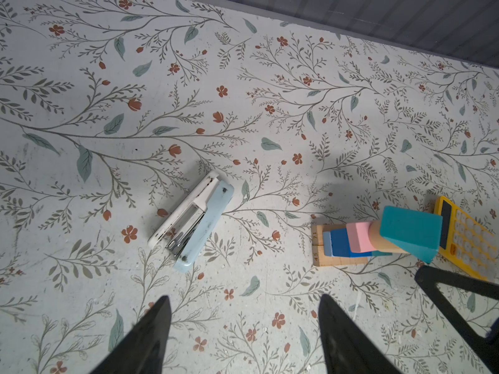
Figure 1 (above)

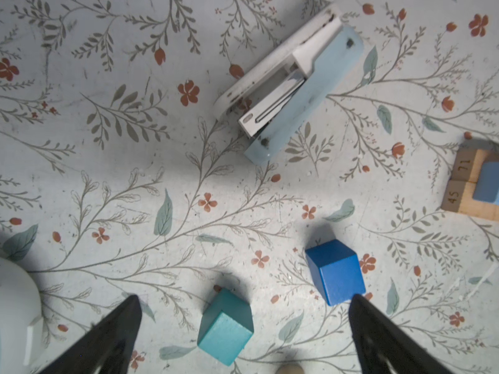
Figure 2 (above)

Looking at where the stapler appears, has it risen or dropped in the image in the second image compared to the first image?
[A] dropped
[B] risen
B
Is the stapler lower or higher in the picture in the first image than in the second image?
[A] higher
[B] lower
B
